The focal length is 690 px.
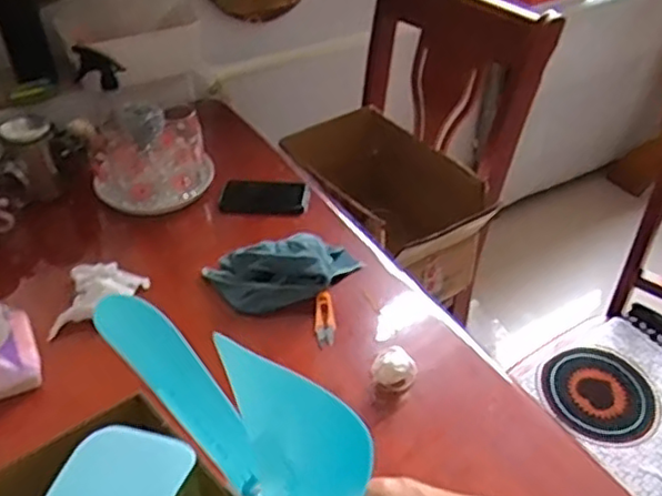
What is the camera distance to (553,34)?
113.1cm

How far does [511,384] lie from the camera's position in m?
0.826

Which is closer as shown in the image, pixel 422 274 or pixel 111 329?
pixel 111 329

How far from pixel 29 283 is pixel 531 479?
77.7 cm

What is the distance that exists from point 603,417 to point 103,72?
1001 millimetres

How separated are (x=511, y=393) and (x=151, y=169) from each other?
0.614 meters

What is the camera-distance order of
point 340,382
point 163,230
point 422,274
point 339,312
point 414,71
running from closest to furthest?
point 340,382 → point 339,312 → point 163,230 → point 422,274 → point 414,71

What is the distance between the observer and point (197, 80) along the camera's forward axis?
1.389 m

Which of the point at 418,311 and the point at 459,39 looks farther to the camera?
the point at 459,39

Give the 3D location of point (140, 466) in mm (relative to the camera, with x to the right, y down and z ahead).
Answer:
(-138, 159, 498)

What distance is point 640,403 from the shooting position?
3.671 feet

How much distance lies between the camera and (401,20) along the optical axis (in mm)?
1341

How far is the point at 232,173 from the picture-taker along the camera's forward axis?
122.3cm

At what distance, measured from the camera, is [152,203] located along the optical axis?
1065mm

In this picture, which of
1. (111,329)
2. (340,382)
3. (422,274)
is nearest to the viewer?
(111,329)

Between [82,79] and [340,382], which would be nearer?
[340,382]

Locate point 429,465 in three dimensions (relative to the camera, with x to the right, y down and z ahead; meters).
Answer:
(0.107, 0.238, 0.744)

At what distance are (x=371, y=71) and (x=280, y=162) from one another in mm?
367

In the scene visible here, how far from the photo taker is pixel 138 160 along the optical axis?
1055mm

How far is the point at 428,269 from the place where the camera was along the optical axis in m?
1.218

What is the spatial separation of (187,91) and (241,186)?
348mm

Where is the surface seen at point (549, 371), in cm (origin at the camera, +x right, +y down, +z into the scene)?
(36.9, 20.8, 115.1)

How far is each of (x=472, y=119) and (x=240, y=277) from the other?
1.921 feet
